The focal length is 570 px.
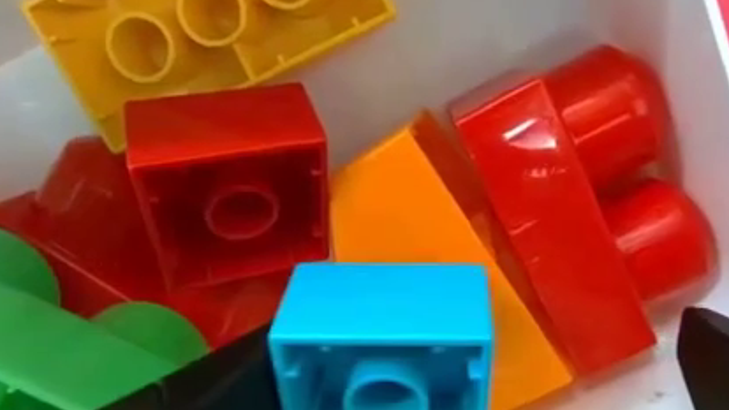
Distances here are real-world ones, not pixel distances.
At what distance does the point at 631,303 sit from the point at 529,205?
31 mm

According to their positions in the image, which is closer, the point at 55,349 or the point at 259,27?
the point at 55,349

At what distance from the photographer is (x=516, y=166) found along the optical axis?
10.6 cm

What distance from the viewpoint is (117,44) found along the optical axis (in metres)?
0.12

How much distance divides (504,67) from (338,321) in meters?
0.07

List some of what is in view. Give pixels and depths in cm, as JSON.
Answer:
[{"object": "yellow six-stud brick", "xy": [213, 16], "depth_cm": 11.7}, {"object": "red round-knobbed block", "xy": [585, 190], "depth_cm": 10.6}, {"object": "red square block", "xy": [224, 183], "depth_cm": 10.8}, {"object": "orange wedge", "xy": [407, 213], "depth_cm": 11.1}, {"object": "glossy blue block", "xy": [384, 372], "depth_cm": 8.8}]

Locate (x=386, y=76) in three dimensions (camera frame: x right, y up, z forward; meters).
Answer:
(0.005, 0.029, 0.133)

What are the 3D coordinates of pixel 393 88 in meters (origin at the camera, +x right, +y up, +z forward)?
(0.007, 0.027, 0.134)

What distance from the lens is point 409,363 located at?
3.59 inches

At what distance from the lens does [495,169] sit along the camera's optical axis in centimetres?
10.7

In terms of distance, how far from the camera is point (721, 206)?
10.3cm

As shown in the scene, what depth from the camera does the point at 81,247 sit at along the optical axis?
4.87 inches

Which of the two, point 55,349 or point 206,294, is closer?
point 55,349

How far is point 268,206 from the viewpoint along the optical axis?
11.3 cm

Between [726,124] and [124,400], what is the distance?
0.323 ft

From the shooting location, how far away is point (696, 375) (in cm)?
9.1
